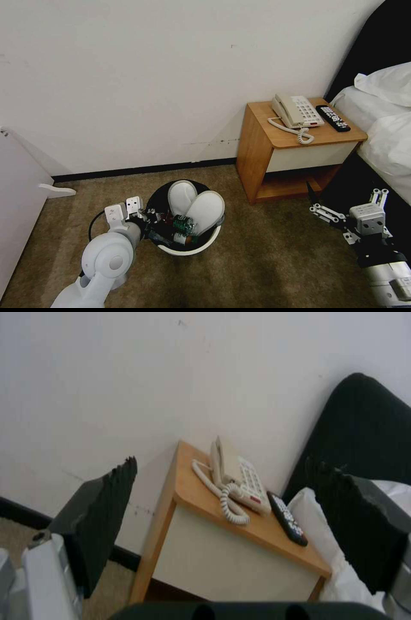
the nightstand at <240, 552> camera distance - 46.9 cm
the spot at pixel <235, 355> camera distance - 67.0 cm
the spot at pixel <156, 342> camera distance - 63.9 cm
